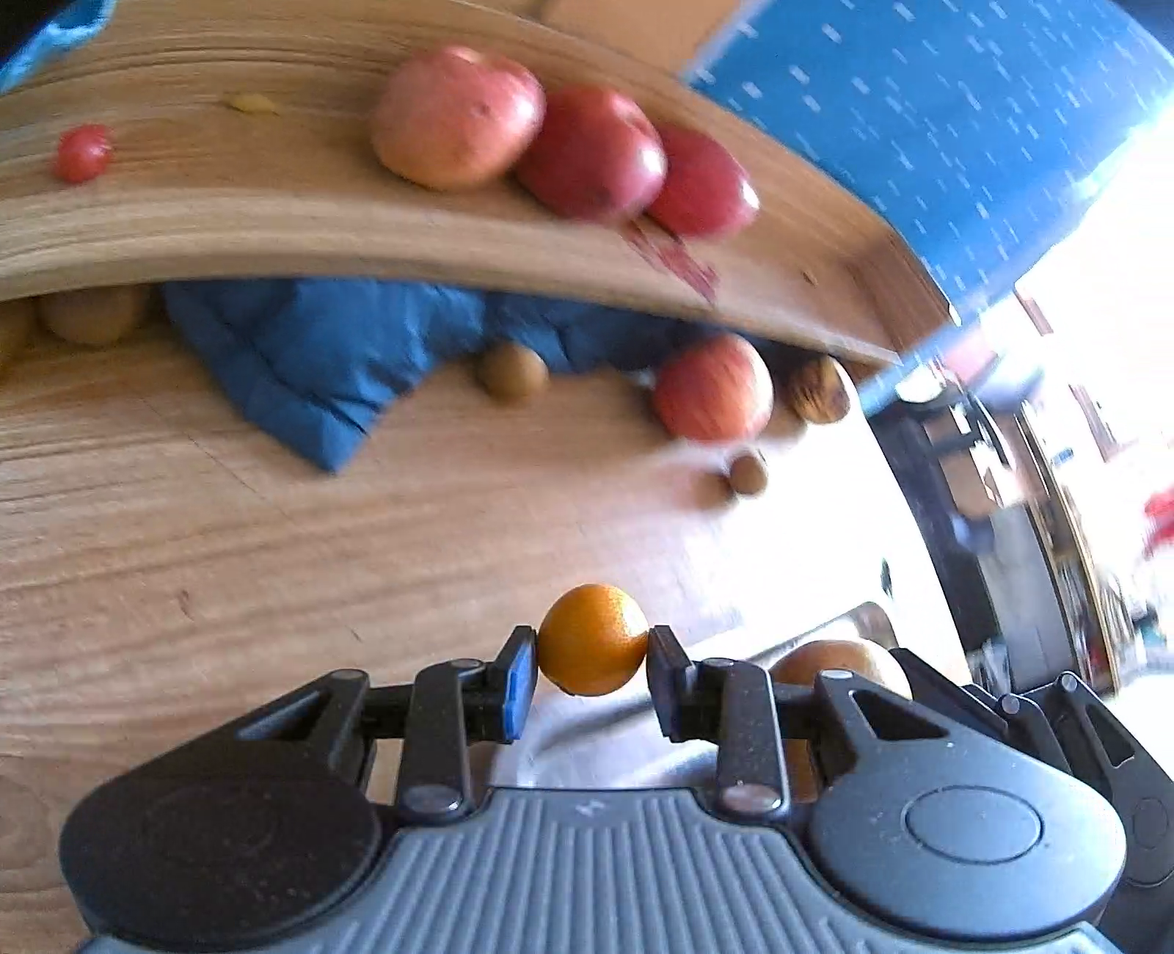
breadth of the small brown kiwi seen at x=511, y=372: 3 centimeters
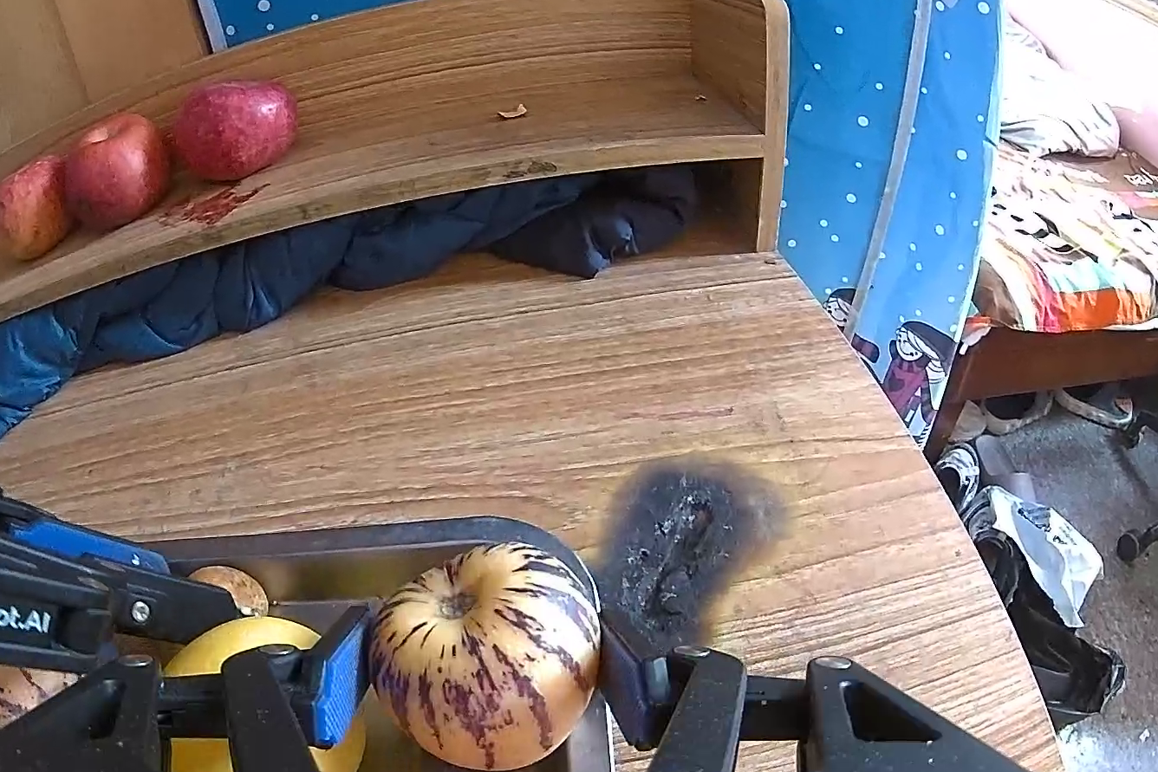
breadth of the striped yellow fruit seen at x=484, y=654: 4 centimeters
